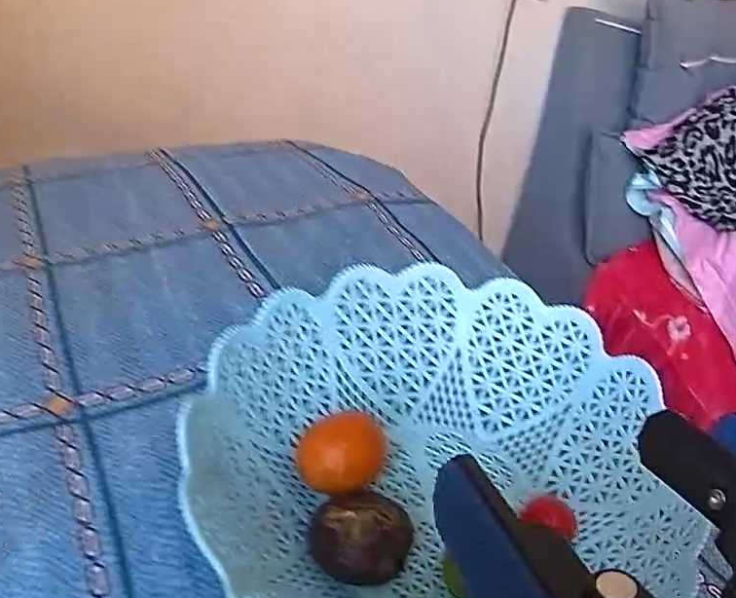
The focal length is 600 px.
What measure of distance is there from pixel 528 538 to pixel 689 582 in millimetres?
148

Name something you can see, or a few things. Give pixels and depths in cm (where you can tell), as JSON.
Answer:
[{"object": "dark round fruit", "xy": [360, 540], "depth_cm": 21.2}, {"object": "orange fruit", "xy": [342, 453], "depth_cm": 23.3}, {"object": "red tomato", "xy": [547, 513]}, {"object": "basket", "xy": [513, 337], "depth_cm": 30.5}]

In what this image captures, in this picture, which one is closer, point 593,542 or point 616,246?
point 593,542

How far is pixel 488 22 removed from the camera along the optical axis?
1283 mm

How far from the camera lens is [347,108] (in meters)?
1.238

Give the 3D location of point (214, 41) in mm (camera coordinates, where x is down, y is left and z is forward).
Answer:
(-481, 265, 1014)

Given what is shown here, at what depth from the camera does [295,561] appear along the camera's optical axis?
215 millimetres

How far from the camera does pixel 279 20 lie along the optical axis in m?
1.053

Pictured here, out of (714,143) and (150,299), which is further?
(714,143)

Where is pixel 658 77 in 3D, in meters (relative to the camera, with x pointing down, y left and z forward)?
(-0.547, -0.782, 1.345)

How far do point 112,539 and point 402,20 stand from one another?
1200 millimetres

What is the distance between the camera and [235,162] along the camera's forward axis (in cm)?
50.1

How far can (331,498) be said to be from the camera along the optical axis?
9.08 inches

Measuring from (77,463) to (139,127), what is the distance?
37.10 inches

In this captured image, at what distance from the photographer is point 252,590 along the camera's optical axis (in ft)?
0.574

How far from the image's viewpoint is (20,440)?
0.234 m

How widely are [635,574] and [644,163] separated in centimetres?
133.7

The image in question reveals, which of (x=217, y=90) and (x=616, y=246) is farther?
(x=616, y=246)
